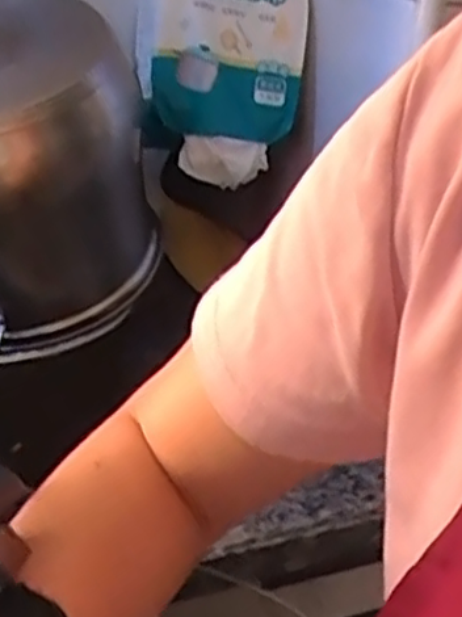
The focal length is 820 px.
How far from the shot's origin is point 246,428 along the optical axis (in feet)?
1.058

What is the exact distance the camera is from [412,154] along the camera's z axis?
249 mm

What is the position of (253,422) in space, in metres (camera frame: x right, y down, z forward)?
(0.009, 0.044, 0.319)

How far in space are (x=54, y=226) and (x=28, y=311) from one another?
0.082 meters

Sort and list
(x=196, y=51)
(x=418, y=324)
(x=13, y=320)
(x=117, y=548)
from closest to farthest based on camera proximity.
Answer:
1. (x=418, y=324)
2. (x=117, y=548)
3. (x=13, y=320)
4. (x=196, y=51)

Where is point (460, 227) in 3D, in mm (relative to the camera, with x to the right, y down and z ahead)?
(67, -24, 237)

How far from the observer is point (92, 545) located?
0.338 meters

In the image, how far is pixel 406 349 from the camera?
251mm

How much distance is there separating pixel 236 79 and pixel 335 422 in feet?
1.675

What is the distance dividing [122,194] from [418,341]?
43.2cm

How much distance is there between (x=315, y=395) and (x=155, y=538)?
10.9cm

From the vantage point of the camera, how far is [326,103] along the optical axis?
79.4 centimetres

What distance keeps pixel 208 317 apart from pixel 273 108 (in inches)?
18.88

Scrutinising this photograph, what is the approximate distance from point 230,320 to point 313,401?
4.6 centimetres

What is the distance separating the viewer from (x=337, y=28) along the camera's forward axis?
78.0 centimetres

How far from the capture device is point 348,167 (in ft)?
0.887

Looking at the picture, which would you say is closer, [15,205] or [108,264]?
[15,205]

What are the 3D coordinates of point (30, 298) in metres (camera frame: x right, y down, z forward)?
(-0.155, -0.008, 0.650)

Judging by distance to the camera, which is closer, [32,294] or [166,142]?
[32,294]

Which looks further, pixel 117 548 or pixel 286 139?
pixel 286 139

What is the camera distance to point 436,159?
242mm

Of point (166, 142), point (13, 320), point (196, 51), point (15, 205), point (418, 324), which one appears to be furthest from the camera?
point (166, 142)

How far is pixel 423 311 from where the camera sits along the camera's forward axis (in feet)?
0.809
